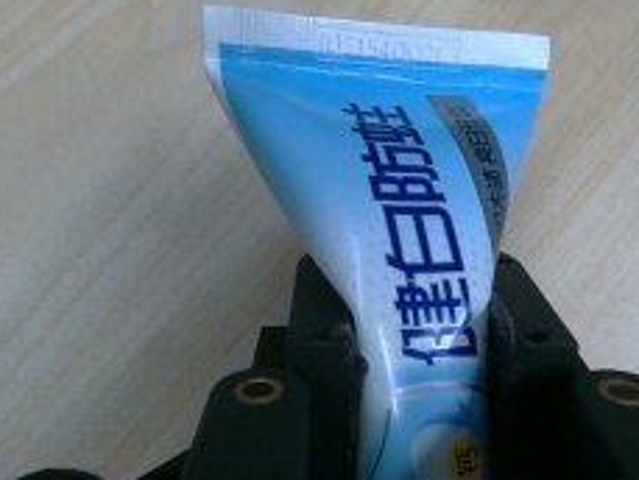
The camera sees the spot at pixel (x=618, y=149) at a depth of 0.146 metres.
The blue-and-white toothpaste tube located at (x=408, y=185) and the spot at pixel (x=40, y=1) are 0.110 metres apart.
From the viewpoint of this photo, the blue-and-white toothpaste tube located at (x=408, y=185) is 0.084 metres away.
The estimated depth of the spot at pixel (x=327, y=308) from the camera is 0.083 metres.
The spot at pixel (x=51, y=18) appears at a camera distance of 0.145 metres.
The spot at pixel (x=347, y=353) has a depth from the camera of 0.075 metres.
